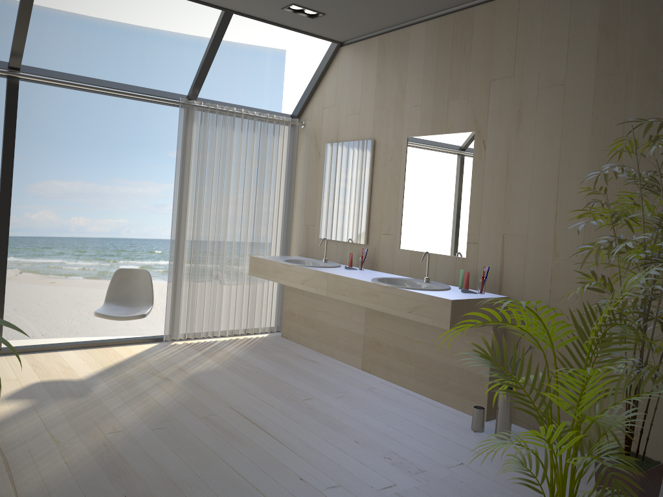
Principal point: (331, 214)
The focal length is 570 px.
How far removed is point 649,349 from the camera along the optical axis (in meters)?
2.33

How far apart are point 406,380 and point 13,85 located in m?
3.58

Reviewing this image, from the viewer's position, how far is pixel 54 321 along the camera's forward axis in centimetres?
1383

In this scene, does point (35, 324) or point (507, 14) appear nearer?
point (507, 14)

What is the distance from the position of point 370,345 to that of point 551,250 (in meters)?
1.66

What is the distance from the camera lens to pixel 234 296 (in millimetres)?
5239

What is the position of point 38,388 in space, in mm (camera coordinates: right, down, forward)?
(-1833, 1092, 3585)

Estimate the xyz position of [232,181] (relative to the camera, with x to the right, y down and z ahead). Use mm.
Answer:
(-904, -297, 5211)

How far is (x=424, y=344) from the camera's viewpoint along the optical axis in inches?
157

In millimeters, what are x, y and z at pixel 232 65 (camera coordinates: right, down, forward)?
(-2651, -3962, 15290)

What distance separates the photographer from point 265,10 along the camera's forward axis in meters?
4.44

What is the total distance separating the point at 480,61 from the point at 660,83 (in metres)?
1.22

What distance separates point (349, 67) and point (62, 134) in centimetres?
1093

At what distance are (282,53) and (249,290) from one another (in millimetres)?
11500

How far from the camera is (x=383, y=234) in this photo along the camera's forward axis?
459 cm

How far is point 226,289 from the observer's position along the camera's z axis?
17.1 feet

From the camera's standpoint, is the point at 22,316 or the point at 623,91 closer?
the point at 623,91

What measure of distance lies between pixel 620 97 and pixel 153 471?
119 inches

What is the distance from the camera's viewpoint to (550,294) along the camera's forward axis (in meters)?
3.39

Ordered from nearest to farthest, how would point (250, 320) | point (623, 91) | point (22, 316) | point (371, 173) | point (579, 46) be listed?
1. point (623, 91)
2. point (579, 46)
3. point (371, 173)
4. point (250, 320)
5. point (22, 316)

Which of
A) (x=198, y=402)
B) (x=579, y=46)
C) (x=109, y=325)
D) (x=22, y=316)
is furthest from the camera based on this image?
(x=109, y=325)

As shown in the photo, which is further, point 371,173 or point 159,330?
point 159,330

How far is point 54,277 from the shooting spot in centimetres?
1378
